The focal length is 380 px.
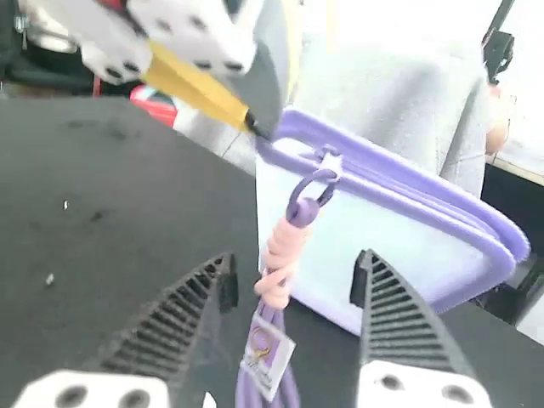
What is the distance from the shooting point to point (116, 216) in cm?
37.1

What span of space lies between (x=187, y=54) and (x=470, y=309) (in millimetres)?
382

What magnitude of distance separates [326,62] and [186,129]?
0.833 feet

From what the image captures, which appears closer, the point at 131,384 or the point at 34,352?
the point at 131,384

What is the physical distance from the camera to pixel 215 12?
110 millimetres

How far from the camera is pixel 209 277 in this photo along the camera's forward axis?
11.2cm

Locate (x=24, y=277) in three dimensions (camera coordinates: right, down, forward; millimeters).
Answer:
(-177, 56, 281)

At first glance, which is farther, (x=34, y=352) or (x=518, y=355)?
(x=518, y=355)

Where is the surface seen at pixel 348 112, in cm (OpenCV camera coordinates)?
(11.4, -12.3, 54.1)

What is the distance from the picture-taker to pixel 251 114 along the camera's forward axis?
0.17 metres

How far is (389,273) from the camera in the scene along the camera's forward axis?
0.11 meters

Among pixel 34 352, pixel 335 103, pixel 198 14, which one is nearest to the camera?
pixel 198 14

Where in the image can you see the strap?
[276, 256]

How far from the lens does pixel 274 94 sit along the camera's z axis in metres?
0.15

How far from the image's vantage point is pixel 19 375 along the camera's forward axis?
220 mm

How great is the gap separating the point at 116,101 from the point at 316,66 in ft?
1.10

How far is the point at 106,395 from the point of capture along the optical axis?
0.07 metres

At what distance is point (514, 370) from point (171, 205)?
0.35 meters
